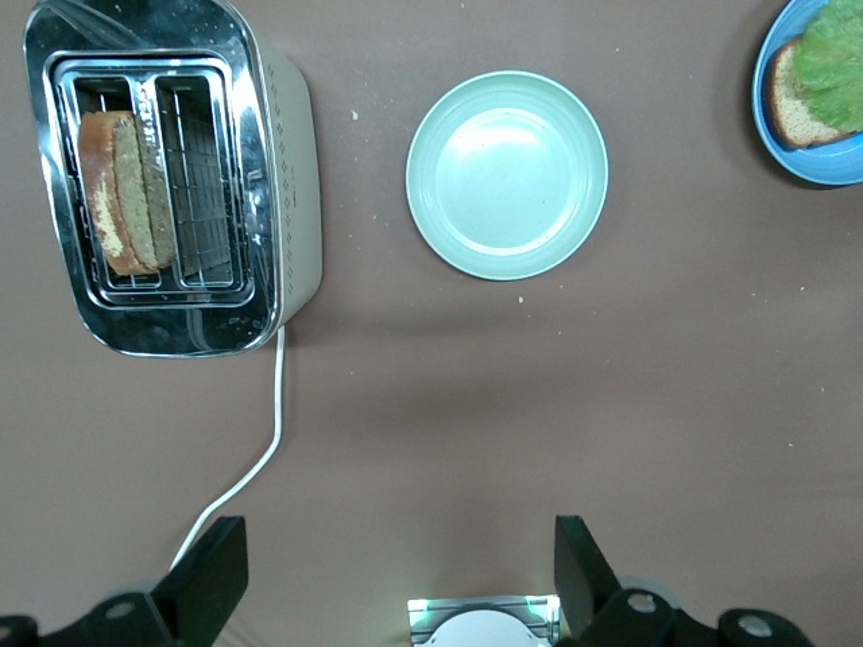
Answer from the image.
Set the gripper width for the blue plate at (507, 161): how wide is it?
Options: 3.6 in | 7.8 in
7.8 in
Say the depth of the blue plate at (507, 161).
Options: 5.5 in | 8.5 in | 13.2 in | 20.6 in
20.6 in
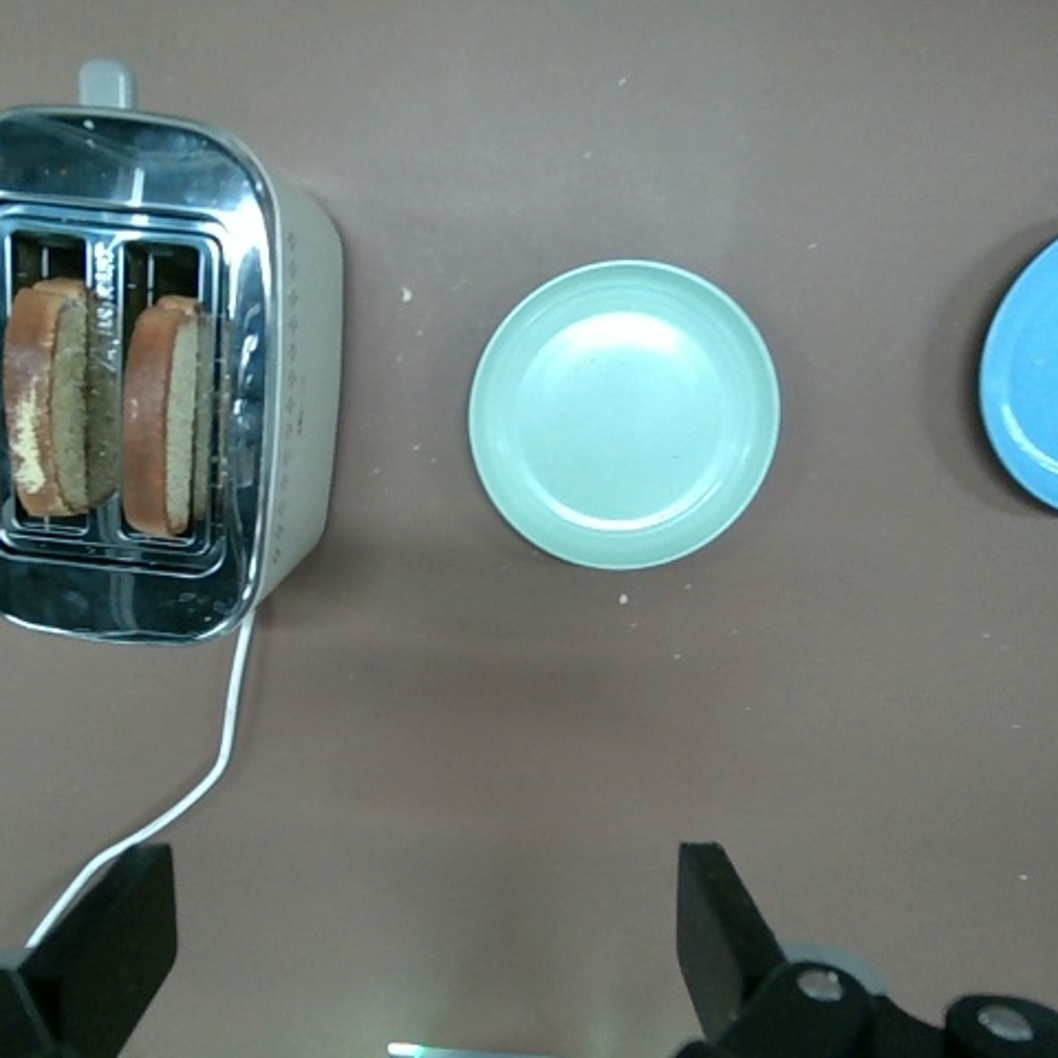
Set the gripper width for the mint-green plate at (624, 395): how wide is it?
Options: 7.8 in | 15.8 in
7.8 in
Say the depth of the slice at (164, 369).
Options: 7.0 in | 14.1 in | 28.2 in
14.1 in
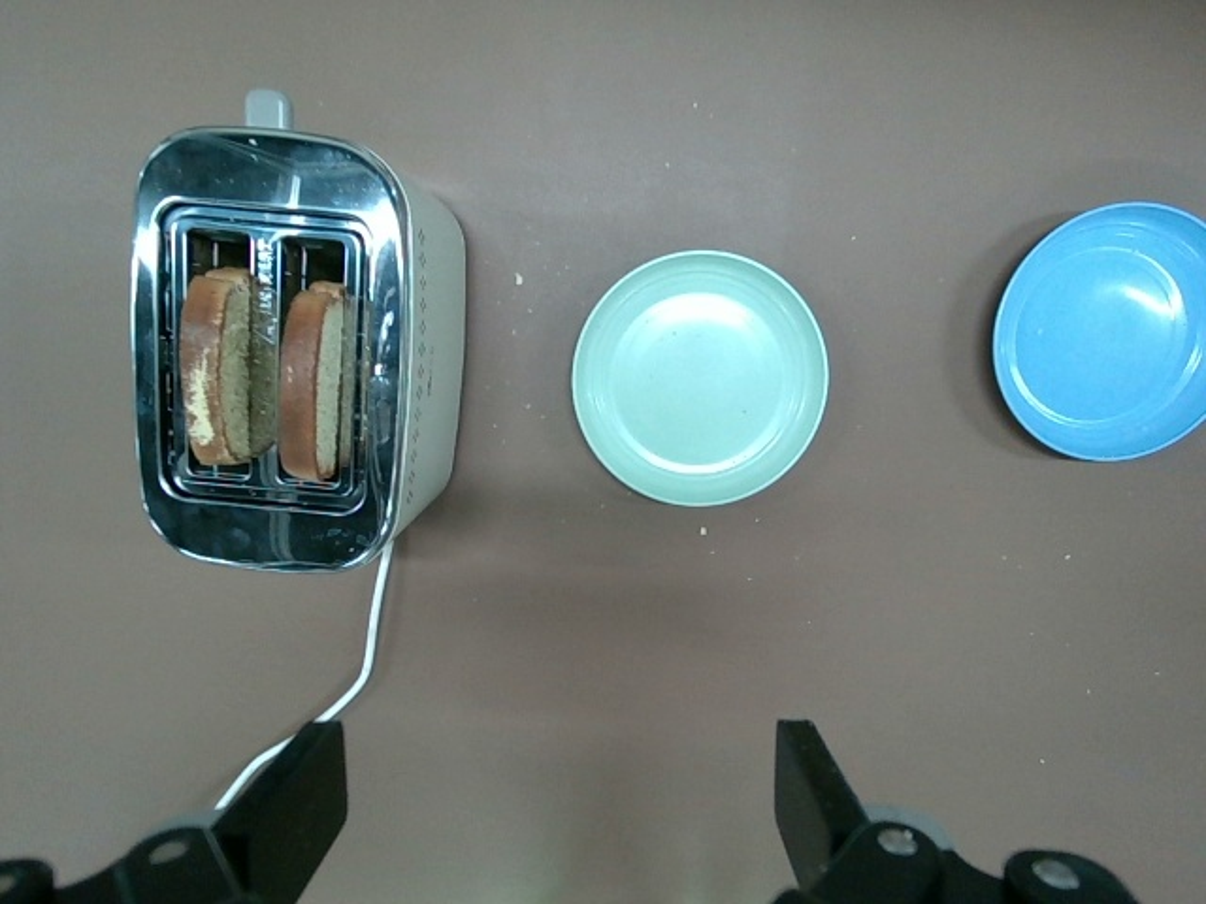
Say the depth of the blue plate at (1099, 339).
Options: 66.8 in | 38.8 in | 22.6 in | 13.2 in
22.6 in
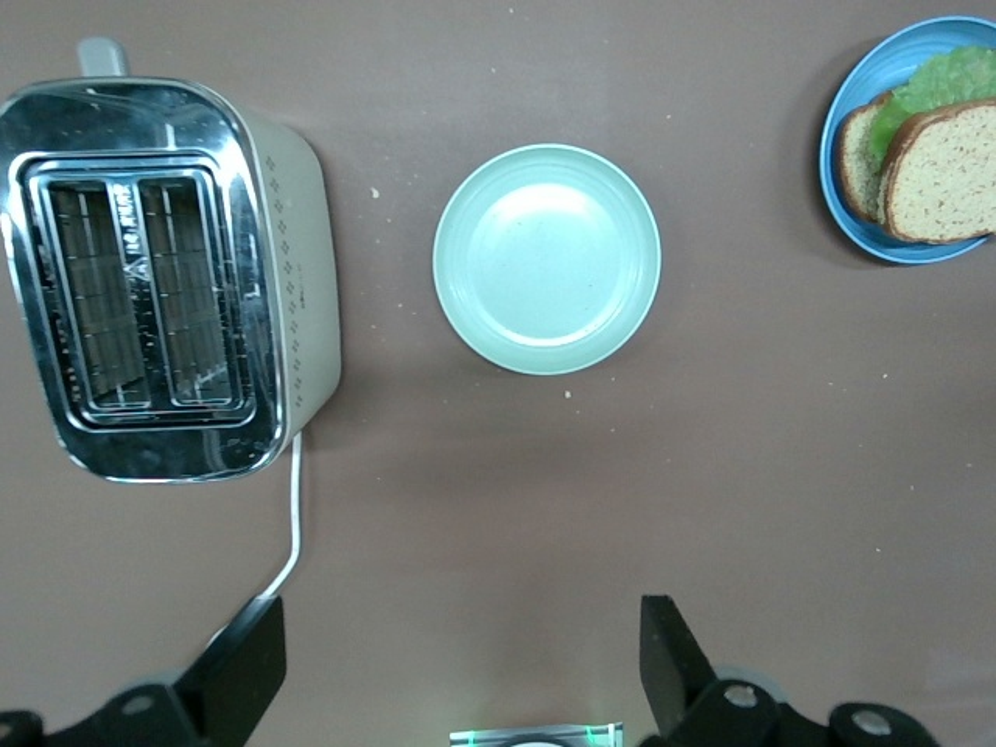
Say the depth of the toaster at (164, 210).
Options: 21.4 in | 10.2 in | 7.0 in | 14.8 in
14.8 in
